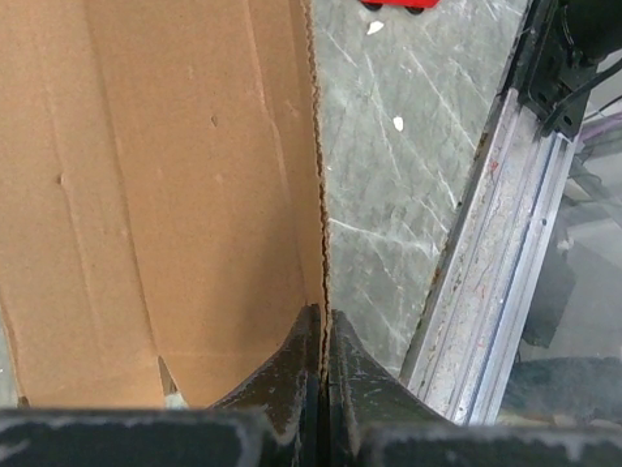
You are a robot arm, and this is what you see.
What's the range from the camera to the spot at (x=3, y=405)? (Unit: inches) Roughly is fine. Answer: Approximately 10 inches
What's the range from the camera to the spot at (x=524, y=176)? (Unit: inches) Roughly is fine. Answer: Approximately 17 inches
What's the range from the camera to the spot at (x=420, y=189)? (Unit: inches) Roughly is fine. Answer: Approximately 15 inches
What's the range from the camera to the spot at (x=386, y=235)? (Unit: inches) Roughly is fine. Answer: Approximately 14 inches
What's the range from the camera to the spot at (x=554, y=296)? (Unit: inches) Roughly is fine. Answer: Approximately 17 inches
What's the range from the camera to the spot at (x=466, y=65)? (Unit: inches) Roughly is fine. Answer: Approximately 16 inches
